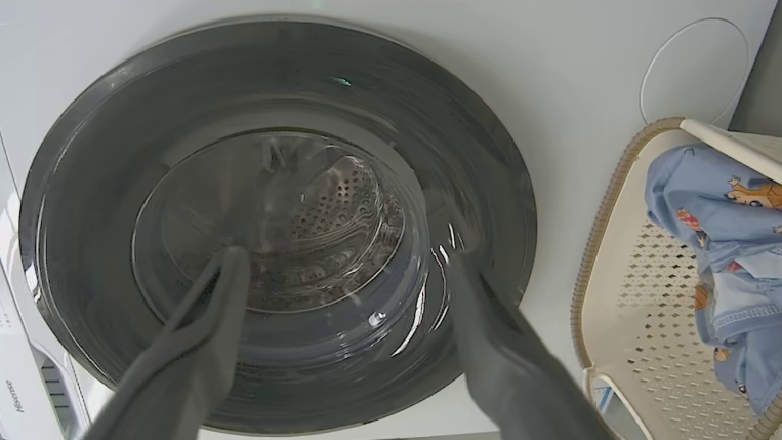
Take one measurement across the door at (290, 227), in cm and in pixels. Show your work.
Actual span: about 44.2 cm
Endpoints: (26, 227), (536, 227)
Apparent span = 536 - 26 = 510 px
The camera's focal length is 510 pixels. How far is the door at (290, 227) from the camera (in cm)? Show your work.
Depth = focal length * actual span / apparent span = 510 * 44.2 / 510 = 44.2 cm
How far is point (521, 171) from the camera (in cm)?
43.0
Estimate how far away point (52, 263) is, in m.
0.439
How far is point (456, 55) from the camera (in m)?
0.422
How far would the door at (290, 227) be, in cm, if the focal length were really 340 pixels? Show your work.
Depth = focal length * actual span / apparent span = 340 * 44.2 / 510 = 29.5 cm
